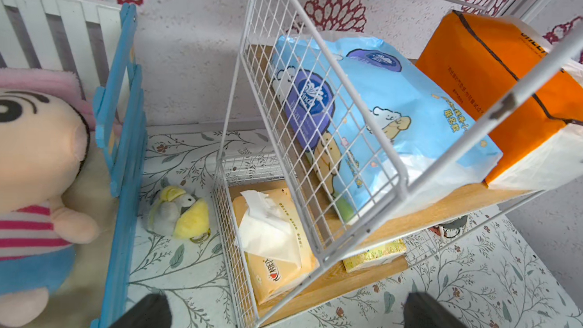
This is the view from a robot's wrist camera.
forward reach from the jaw tips to the light blue pack at (422, 122):
8.0 cm
jaw tips to the plush doll at (11, 136) forward along the gripper's axis:
11.6 cm
hand lateral shift for the light blue pack at (422, 122):
Right 7.4 cm
Vertical end effector aim correction toward the light blue pack at (422, 122) (wrist cam):
Up
Aim at the plush doll at (11, 136) image vertical direction:
Up
